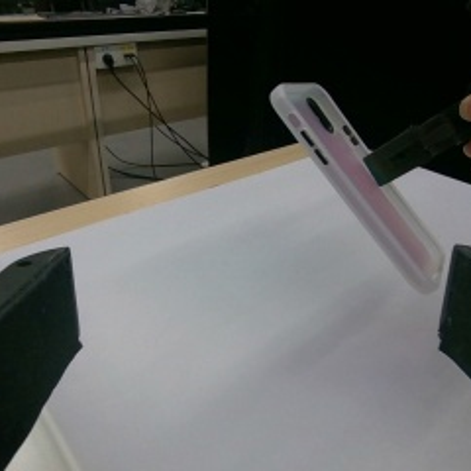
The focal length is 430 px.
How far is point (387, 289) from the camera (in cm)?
38.1
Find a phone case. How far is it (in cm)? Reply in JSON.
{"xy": [307, 110], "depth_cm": 25.4}
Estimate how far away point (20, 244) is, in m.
0.472
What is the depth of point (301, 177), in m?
0.592
